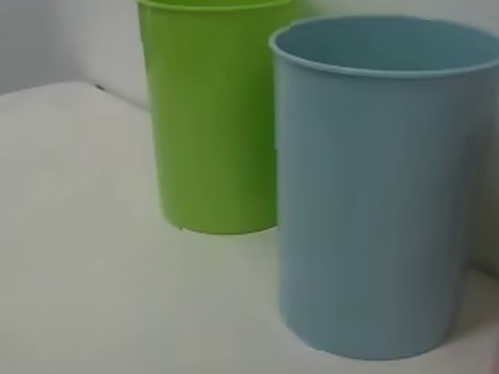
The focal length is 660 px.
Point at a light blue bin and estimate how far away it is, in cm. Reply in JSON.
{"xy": [380, 153], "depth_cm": 41.2}
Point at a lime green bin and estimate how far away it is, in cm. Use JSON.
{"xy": [208, 61], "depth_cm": 57.7}
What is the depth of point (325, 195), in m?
0.444
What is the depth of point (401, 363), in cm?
50.4
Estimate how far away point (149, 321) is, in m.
0.550
